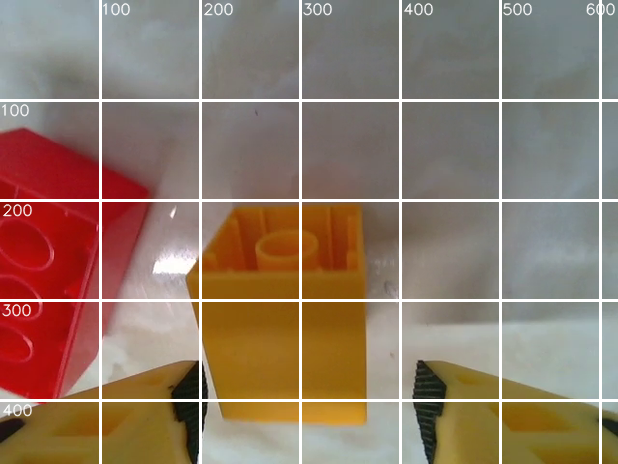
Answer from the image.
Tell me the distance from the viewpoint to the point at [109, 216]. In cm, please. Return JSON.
{"answer_cm": 7.6}
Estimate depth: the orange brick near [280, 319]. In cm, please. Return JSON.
{"answer_cm": 6.9}
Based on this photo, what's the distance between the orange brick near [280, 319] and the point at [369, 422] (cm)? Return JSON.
{"answer_cm": 7.7}
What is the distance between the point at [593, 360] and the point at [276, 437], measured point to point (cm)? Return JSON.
{"answer_cm": 10.2}
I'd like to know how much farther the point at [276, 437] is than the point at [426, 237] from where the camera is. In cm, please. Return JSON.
{"answer_cm": 4.0}
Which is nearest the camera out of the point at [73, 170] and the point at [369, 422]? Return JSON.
{"answer": "point at [73, 170]"}
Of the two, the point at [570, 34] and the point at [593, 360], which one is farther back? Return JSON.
{"answer": "point at [593, 360]"}
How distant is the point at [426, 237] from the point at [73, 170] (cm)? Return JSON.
{"answer_cm": 8.2}
